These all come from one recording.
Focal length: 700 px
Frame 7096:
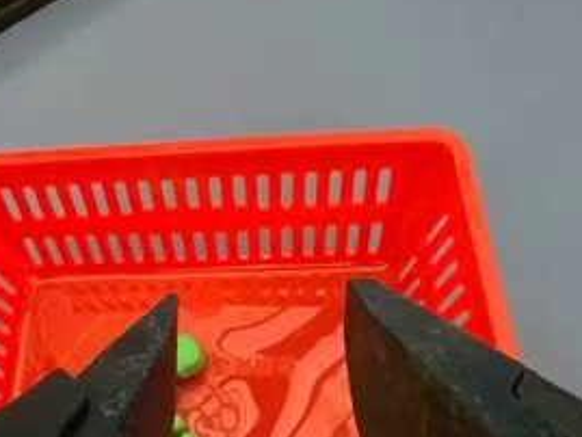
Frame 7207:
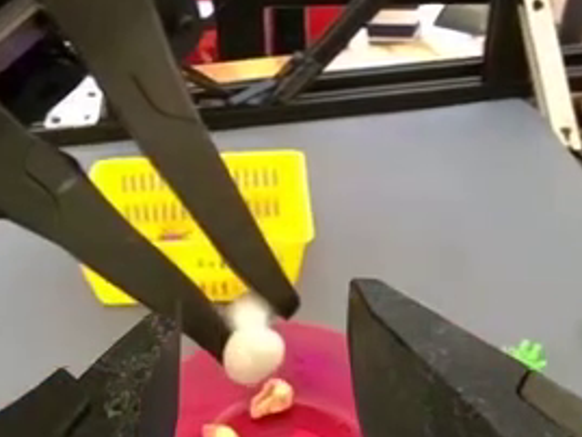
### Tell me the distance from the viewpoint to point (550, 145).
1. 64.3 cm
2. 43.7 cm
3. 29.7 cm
1

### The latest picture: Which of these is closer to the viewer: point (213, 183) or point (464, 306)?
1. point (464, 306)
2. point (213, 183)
2

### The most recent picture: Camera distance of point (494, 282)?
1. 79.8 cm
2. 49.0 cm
2

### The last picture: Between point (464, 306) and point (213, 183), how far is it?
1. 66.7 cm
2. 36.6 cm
2

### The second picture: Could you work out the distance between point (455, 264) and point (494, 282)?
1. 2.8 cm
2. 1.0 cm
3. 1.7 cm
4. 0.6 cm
1

